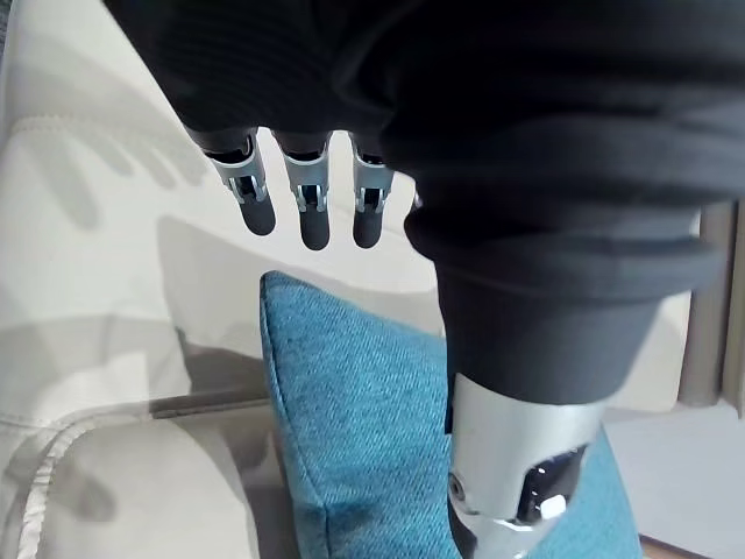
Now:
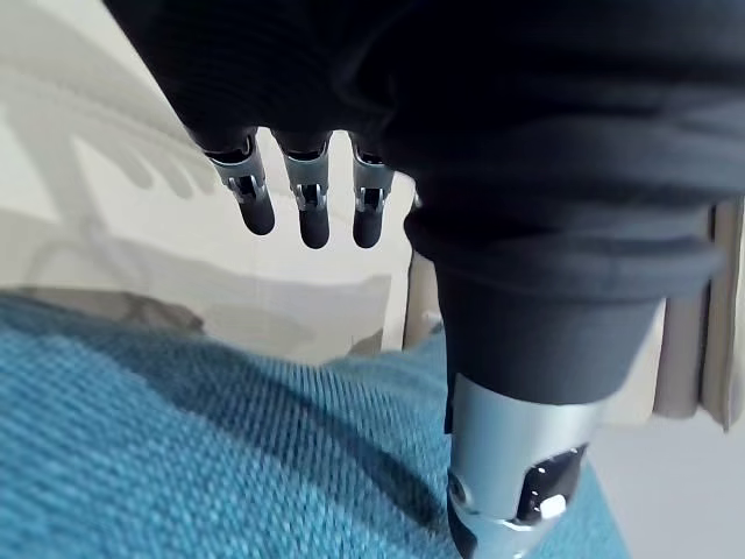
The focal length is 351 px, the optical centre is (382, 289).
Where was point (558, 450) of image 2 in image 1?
on the gripper
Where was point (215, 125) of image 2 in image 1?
on the gripper
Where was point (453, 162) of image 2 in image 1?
on the gripper
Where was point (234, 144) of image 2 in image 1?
on the gripper
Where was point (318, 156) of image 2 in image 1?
on the gripper
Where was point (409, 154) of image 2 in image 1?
on the gripper
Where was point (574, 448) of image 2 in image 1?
on the gripper
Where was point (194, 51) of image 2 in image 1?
on the gripper
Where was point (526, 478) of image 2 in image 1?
on the gripper
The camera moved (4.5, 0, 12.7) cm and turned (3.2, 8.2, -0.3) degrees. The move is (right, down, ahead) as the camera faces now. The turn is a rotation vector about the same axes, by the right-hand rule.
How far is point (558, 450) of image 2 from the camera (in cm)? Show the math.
Match in image 1: it moves with the camera, so can't triangulate
Depth by eye: about 6.7 cm
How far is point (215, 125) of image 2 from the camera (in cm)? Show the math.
Match in image 1: it moves with the camera, so can't triangulate
Depth by eye: about 8.5 cm
